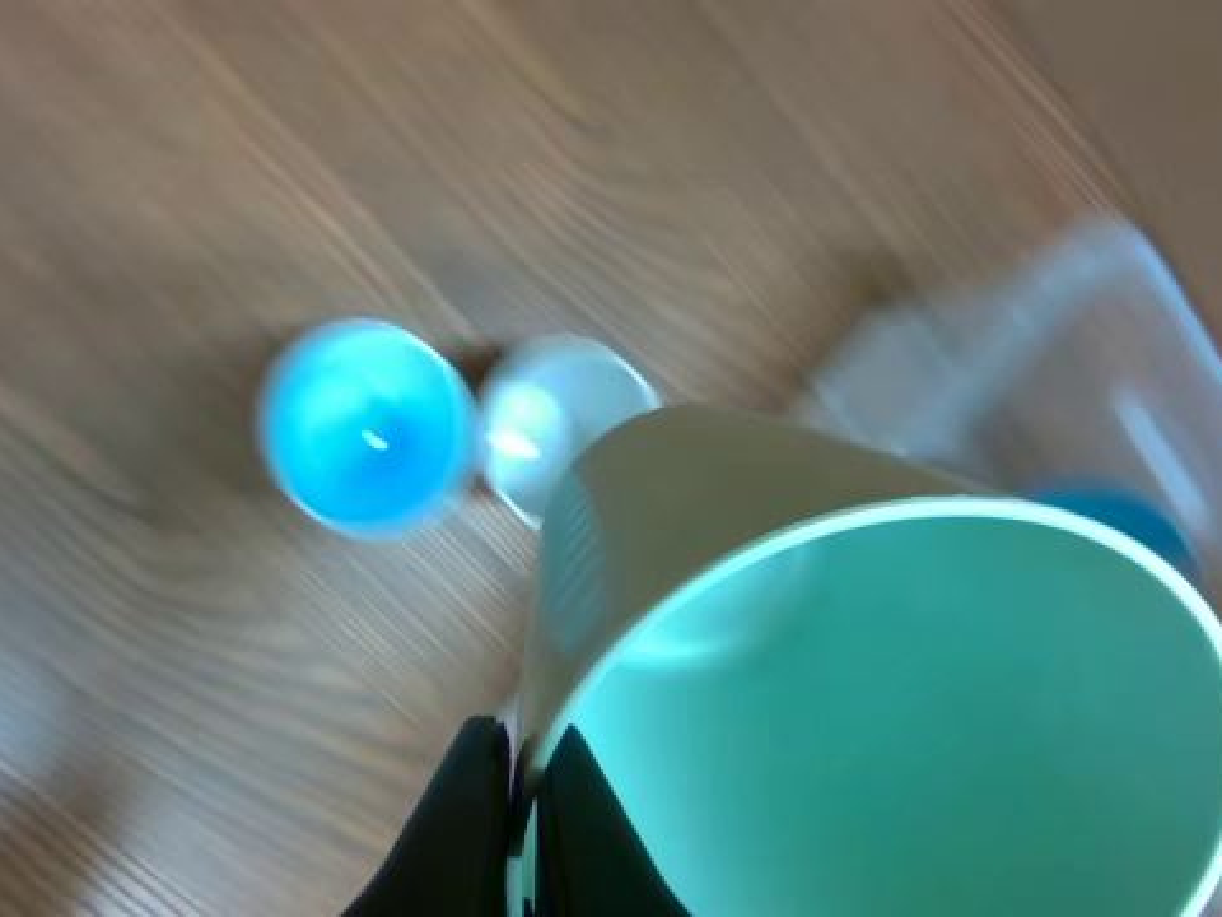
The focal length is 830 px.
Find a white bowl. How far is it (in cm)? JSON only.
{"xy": [561, 393], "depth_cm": 40.4}
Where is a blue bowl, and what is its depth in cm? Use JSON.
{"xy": [362, 398], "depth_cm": 32.0}
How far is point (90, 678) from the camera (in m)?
0.360
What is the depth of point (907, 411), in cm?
47.6
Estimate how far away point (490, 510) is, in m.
0.409
